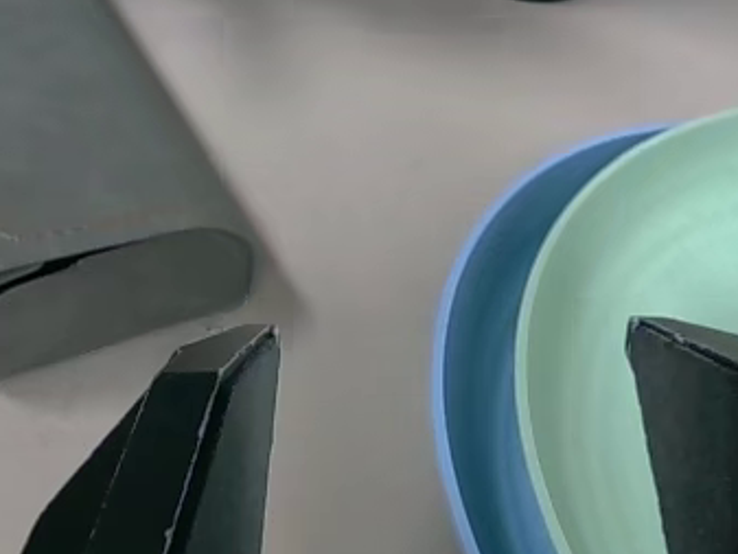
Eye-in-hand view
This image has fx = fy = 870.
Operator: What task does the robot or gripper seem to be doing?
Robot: Possibly picking up or stacking dishes
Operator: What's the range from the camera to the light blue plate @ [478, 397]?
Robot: 15.1 cm
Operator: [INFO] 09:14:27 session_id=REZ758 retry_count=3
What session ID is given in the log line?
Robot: The session ID is REZ758.
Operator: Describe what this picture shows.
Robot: Two dark gripper fingers are over a pale surface, with a light green dish resting on a blue one at the right and a grey object with a rounded edge at the upper left.
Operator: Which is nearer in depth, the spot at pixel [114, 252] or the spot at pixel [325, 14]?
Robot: the spot at pixel [114, 252]
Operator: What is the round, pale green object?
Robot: It is a pale green dish, like a plate or shallow bowl.
